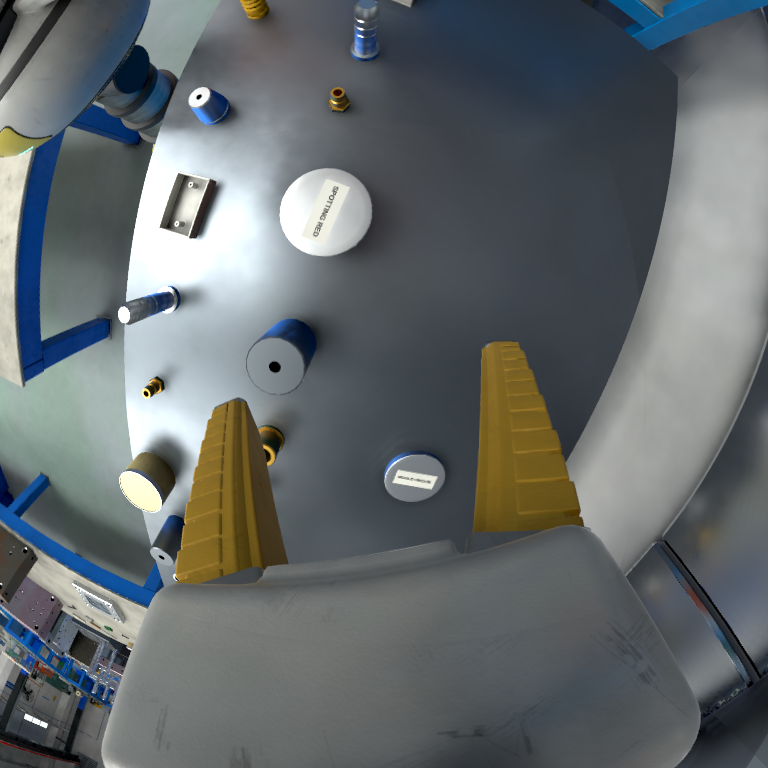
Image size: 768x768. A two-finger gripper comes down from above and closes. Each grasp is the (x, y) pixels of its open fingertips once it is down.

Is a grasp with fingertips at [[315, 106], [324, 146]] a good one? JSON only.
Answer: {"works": false, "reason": "misses"}

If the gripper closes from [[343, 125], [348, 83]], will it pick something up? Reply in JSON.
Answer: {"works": true}

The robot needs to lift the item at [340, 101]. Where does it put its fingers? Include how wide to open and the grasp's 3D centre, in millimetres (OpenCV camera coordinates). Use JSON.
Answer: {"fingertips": [[331, 119], [346, 89]], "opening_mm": 35, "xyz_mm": [-40, -253, 223]}

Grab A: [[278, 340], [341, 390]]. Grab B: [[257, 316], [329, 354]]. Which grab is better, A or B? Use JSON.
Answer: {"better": "B", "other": "finger_hits_object"}

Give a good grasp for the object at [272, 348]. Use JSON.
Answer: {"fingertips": [[250, 330], [316, 377]]}

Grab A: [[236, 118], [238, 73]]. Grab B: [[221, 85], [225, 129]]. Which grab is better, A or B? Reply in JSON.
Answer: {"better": "B", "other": "slips"}

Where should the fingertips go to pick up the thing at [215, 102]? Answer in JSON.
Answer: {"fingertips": [[195, 129], [234, 91]]}

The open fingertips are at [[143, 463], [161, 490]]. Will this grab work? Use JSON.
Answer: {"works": false, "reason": "too_narrow"}

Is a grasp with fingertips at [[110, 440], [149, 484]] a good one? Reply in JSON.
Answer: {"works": false, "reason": "finger_hits_object"}

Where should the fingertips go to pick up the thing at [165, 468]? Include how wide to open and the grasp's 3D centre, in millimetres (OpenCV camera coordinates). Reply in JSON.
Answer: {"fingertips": [[126, 456], [175, 499]], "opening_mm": 89, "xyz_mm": [-311, 126, 354]}

